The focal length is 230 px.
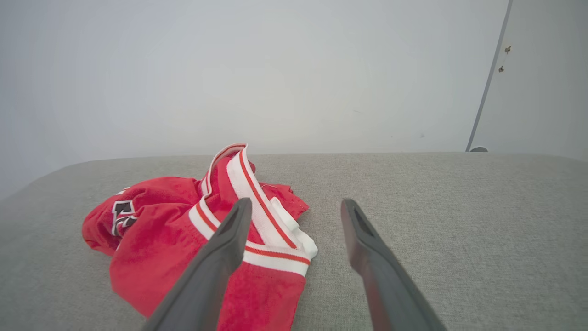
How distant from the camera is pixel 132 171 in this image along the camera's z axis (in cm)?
41.8

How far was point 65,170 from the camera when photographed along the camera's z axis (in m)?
0.510

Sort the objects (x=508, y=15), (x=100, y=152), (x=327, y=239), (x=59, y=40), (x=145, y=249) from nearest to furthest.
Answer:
(x=145, y=249) < (x=327, y=239) < (x=508, y=15) < (x=59, y=40) < (x=100, y=152)

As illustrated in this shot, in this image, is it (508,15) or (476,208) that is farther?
(508,15)

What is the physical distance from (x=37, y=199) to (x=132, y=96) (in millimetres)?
319

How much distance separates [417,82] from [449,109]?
0.092 meters

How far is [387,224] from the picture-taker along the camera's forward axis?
0.732ft

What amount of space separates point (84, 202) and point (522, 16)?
32.74 inches

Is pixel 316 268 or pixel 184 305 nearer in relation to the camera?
pixel 184 305

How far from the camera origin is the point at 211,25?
466 millimetres

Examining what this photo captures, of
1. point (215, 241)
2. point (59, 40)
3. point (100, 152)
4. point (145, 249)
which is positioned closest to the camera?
point (215, 241)

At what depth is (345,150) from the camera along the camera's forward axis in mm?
564

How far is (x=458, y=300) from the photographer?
0.158m

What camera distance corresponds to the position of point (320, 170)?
32.6cm

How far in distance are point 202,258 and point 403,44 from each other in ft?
1.630

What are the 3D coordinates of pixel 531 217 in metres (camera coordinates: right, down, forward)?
(0.234, 0.050, 0.213)

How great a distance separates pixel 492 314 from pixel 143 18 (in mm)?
706

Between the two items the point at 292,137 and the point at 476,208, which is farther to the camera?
the point at 292,137

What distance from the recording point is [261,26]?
452 millimetres

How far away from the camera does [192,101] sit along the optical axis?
56.5cm

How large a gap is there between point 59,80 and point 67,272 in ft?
2.162

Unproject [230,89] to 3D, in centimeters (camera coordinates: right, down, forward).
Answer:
(-14.7, -17.7, 53.2)

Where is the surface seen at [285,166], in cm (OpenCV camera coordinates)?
(-1.1, 0.1, 35.1)
